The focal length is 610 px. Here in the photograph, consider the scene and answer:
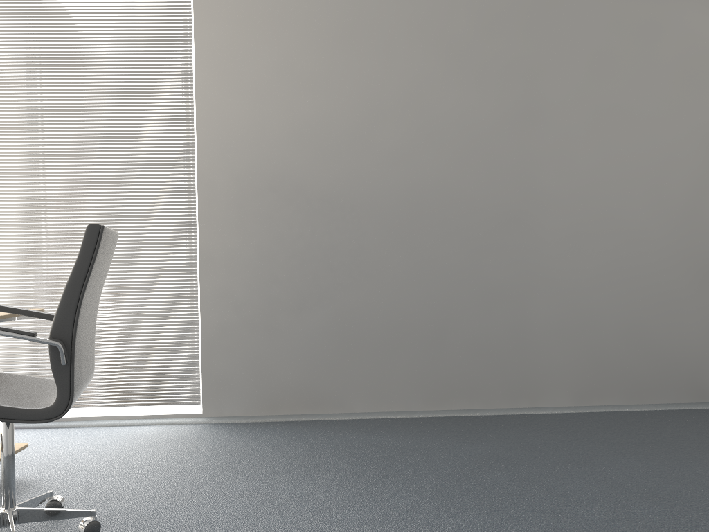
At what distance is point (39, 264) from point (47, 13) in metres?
1.45

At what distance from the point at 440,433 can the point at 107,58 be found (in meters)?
2.82

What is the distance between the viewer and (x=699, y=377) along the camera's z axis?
3645 mm

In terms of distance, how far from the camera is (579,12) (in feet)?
11.8

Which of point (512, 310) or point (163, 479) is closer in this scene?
point (163, 479)

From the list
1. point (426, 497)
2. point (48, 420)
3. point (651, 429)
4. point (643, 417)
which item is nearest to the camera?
point (48, 420)

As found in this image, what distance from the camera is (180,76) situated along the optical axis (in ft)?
11.8

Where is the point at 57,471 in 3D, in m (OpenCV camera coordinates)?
(-1.33, 0.92, 2.75)

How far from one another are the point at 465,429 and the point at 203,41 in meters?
2.61

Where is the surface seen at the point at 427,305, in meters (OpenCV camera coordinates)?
(0.43, 0.23, 3.58)

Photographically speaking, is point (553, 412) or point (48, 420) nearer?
point (48, 420)

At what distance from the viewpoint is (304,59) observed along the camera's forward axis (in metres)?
3.54

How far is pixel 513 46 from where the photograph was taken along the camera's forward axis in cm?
358

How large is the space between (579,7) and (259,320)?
2605mm

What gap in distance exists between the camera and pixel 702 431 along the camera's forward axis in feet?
10.4

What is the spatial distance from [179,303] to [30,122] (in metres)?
1.35

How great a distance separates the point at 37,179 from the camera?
11.7 feet

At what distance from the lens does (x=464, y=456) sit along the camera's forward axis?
283cm

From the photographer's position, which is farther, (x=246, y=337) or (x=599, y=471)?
(x=246, y=337)

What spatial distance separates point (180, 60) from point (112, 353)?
1.75 metres

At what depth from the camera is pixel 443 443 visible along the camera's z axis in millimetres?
3040

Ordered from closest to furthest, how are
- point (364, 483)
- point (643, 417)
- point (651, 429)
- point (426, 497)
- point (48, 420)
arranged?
point (48, 420) < point (426, 497) < point (364, 483) < point (651, 429) < point (643, 417)

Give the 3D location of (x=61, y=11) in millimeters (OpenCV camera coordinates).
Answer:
(-1698, -1474, 3556)
